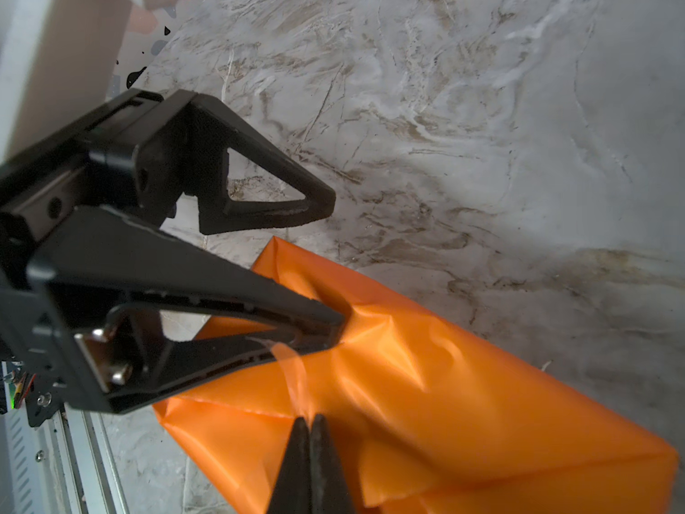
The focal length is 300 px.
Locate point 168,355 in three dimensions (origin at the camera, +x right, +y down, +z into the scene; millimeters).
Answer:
(-60, 32, 99)

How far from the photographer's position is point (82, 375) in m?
0.077

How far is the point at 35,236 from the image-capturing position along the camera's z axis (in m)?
0.068

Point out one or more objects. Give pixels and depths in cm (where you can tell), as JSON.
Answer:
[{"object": "thin clear tape strip", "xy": [290, 370]}, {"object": "paper", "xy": [469, 401], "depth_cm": 8.6}]

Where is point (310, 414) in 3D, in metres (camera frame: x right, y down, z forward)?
(-0.010, 0.046, 0.094)

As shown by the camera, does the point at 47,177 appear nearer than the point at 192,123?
Yes

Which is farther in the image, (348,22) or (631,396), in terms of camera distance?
(348,22)

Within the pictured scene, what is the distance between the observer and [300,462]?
0.241 ft

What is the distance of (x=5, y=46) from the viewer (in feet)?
0.203

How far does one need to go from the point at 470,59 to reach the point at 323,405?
29.5cm

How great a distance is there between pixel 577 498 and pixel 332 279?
80mm

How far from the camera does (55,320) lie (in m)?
0.065

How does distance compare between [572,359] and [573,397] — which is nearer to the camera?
[573,397]

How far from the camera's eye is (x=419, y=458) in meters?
0.084

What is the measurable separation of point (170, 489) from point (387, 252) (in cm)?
25.4

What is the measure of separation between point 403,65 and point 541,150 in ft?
0.469

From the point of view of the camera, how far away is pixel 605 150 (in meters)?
0.223

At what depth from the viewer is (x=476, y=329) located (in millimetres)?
211
